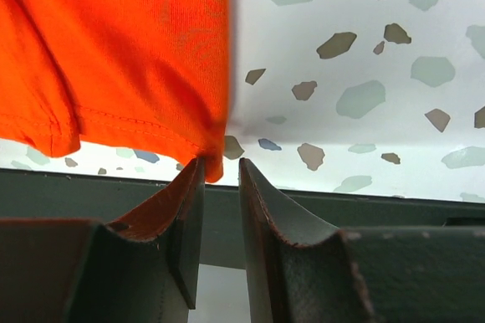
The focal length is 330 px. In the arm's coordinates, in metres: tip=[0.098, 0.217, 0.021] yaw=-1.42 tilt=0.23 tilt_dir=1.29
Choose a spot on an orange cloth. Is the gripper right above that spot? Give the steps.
Orange cloth: pixel (89, 29)
Going straight down, the gripper lands at: (224, 153)
Error right in the picture ≈ -0.052 m
Error up in the picture ≈ 0.058 m
Picture right, in the arm's axes = (cos(yaw), sin(yaw)) = (cos(-1.42), sin(-1.42)) = (0.150, -0.989)
Picture up, in the arm's axes = (-sin(yaw), cos(yaw)) = (0.989, 0.150)
Move = error right × picture right + error up × picture up = -0.052 × (0.150, -0.989) + 0.058 × (0.989, 0.150) = (0.050, 0.060) m
Target = tip + move = (0.098, 0.217) + (0.050, 0.060) = (0.148, 0.277) m
Length of the move = √(0.050² + 0.060²) = 0.078 m
Lined up (within 0.02 m)? 0.078 ≥ 0.02, so no
